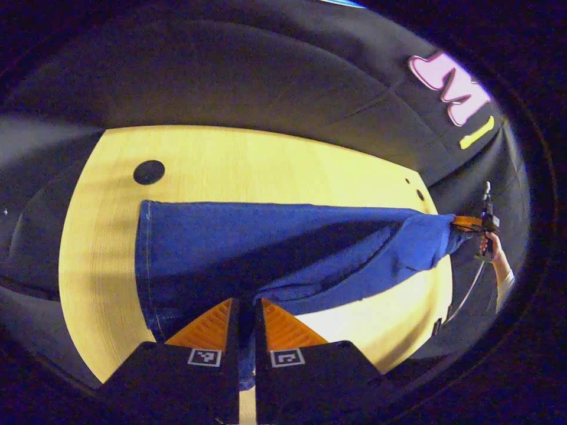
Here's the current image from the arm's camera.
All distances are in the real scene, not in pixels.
How much distance lies between the spot at [248, 185] and the spot at [227, 136], point to point? Answer in a sentence.
Answer: A straight line from the spot at [248, 185] to the spot at [227, 136] would be 4.0 inches long.
How much distance lies between the spot at [117, 307] and the spot at [343, 159], point to point? Answer in a sentence.
Answer: A straight line from the spot at [117, 307] to the spot at [343, 159] would be 16.8 inches long.
How much distance lies between the spot at [262, 195] and the spot at [155, 100], point to point? Answer in a sentence.
Answer: A straight line from the spot at [262, 195] to the spot at [155, 100] would be 7.8 inches long.
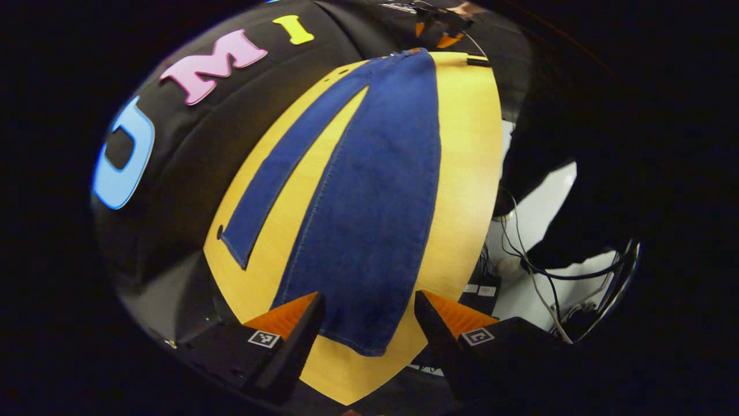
How much distance lies between the spot at [263, 102] and the spot at [414, 143], point to point? Answer in a sentence.
Answer: A straight line from the spot at [263, 102] to the spot at [414, 143] would be 14.6 inches long.
How much distance lies between the spot at [424, 77] and the spot at [400, 75], point to point? Answer in a sentence.
Answer: A straight line from the spot at [424, 77] to the spot at [400, 75] would be 2.0 inches long.
How much distance lies between the spot at [331, 335] and the spot at [370, 300], point to point? Answer in a sentence.
Answer: A straight line from the spot at [331, 335] to the spot at [370, 300] would be 2.4 inches long.
